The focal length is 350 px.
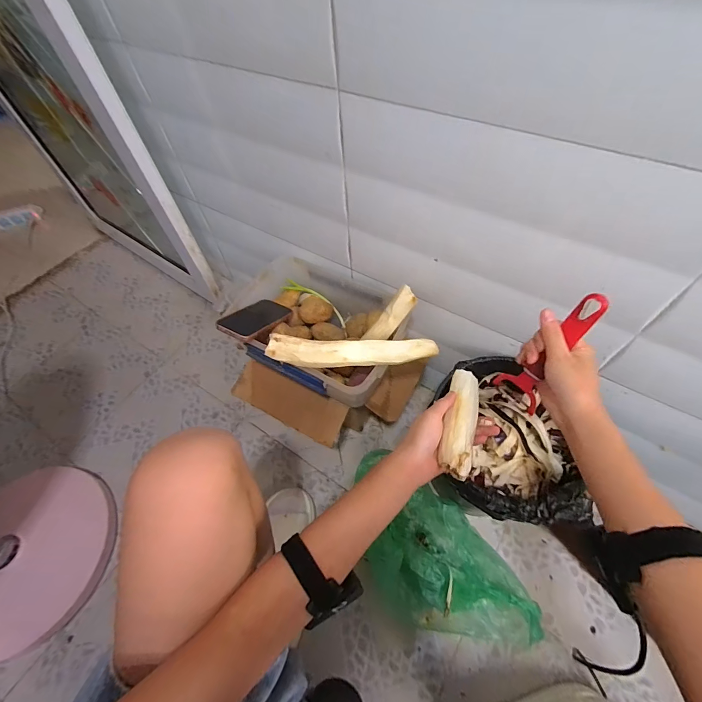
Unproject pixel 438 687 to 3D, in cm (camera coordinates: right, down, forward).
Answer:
(14.8, 56.7, 59.0)

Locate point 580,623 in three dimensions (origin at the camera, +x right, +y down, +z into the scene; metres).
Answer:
(0.410, 0.486, 0.624)

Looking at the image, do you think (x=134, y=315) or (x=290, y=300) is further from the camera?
(x=134, y=315)

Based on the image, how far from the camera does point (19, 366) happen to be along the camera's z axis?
3.355 ft

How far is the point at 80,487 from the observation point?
76.6 centimetres

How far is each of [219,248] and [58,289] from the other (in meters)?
0.704

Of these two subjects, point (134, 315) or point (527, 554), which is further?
point (134, 315)

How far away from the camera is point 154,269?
125.9 cm

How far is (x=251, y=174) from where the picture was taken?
2.673 feet

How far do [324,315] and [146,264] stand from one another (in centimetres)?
93.1

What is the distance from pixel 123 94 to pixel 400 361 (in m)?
0.729

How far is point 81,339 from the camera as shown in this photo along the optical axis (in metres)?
1.057

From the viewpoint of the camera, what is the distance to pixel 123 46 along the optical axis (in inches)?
24.36

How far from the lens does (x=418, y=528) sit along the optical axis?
71.3 cm

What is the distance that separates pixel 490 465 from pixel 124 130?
87.1 cm

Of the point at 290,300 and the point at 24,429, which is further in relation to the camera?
the point at 24,429

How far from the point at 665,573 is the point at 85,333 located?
135.2cm

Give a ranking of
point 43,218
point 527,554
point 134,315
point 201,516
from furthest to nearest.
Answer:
point 43,218, point 134,315, point 527,554, point 201,516

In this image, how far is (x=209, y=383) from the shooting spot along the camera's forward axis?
37.36 inches

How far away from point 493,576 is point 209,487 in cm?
56.4

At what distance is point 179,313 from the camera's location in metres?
1.103

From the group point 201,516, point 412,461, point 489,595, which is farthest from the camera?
point 489,595

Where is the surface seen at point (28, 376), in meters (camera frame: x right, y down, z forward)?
(-0.928, 0.073, 1.006)
